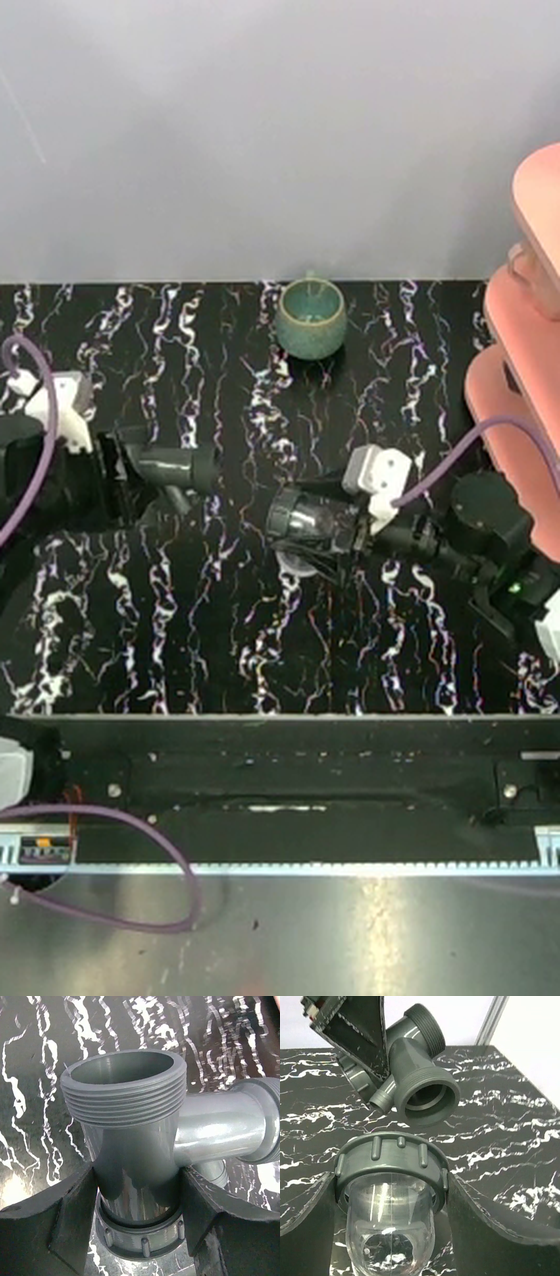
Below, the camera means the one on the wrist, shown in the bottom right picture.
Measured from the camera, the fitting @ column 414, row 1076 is 21.3 centimetres away.
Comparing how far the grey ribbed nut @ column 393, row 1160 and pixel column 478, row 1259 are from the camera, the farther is the grey ribbed nut @ column 393, row 1160.
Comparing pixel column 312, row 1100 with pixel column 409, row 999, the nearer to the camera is pixel column 312, row 1100.
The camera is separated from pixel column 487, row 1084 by 67.8 centimetres.
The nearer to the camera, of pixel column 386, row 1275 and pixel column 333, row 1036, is pixel column 386, row 1275.
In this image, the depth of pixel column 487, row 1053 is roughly 80.3 centimetres.
